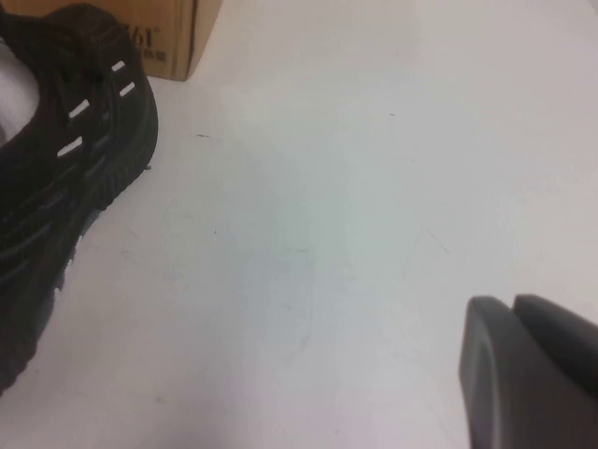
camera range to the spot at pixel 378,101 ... 405 millimeters
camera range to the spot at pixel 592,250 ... 321 millimeters
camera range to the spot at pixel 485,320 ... 106 millimeters
